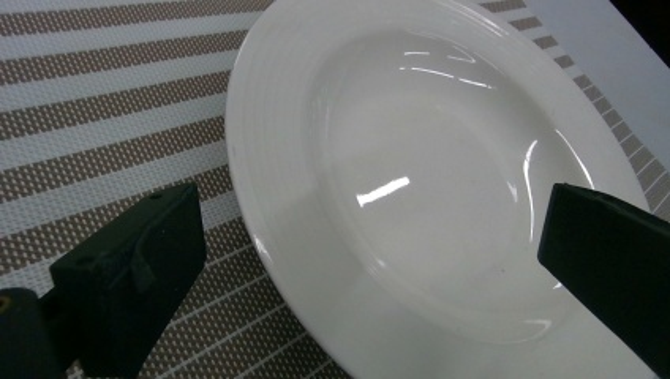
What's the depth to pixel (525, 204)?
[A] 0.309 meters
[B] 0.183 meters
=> B
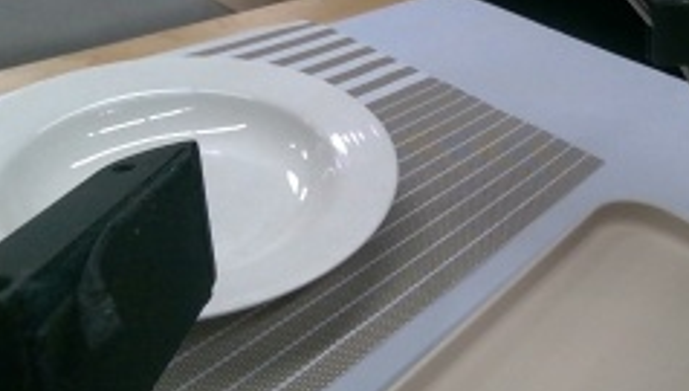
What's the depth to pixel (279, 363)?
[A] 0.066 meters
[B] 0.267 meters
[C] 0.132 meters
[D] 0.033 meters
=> B
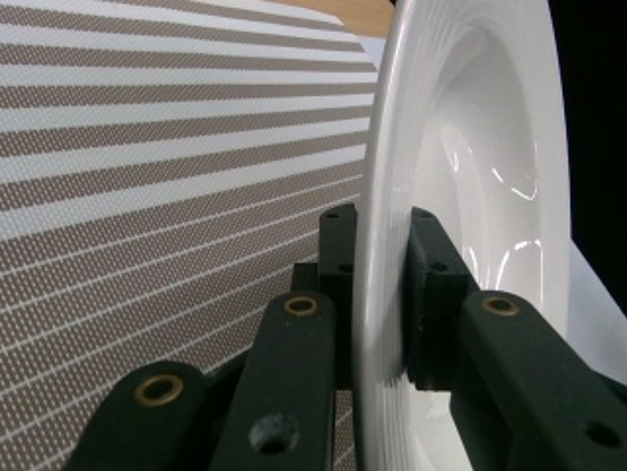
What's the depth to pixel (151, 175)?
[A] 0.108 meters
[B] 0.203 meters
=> B
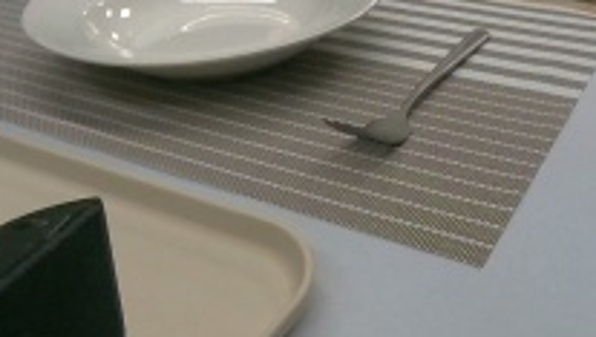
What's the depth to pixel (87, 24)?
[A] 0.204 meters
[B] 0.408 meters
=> B
